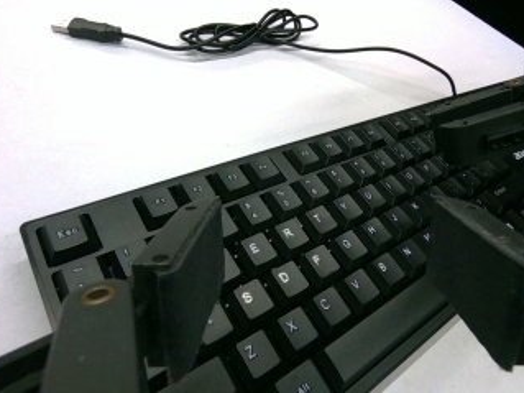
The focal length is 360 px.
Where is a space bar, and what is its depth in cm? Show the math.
Position in the image: (367, 342)
Opposite edges: (368, 317), (393, 347)
Size in the image = sqrt((393 - 368)^2 + (347 - 317)^2) = 39 px
Physical size: about 1.6 cm
Distance from the camera = focal length * physical size / size in the image = 360 * 1.6 / 39 = 14.8 cm
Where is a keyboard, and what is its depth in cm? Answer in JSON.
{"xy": [330, 306], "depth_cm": 15.4}
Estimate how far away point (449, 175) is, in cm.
24.0
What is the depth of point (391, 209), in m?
0.200
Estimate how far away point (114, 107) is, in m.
0.223
